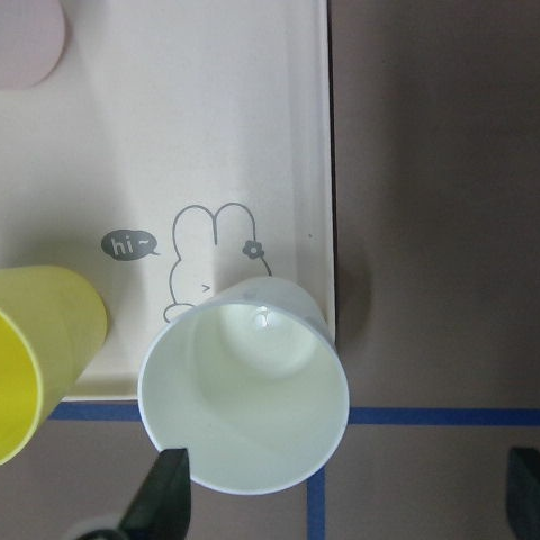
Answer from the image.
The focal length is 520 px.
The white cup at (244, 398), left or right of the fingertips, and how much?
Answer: 5 cm left.
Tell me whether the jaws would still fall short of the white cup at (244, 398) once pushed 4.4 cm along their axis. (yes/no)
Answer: Yes.
